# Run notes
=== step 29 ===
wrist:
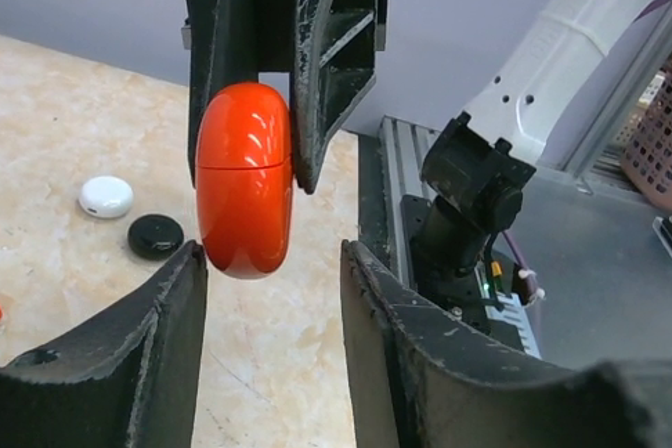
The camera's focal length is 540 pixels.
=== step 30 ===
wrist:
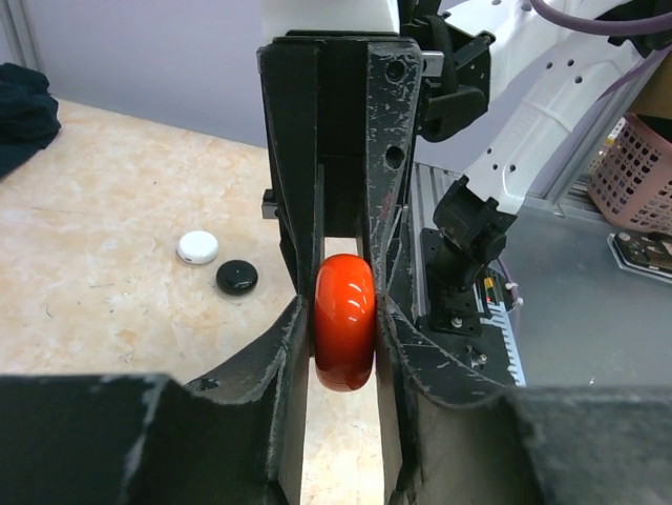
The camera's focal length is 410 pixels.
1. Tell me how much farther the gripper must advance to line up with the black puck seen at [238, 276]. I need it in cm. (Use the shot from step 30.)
The forward offset of the black puck seen at [238, 276] from the gripper's fingertips along the gripper's pointing direction is 20.9 centimetres.
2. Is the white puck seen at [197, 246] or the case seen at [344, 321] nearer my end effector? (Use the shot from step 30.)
Weighing the white puck seen at [197, 246] against the case seen at [344, 321], the one closer to the hand is the case.
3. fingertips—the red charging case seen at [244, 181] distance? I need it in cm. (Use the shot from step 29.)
Measured at the fingertips, my distance to the red charging case seen at [244, 181] is 4.0 centimetres.
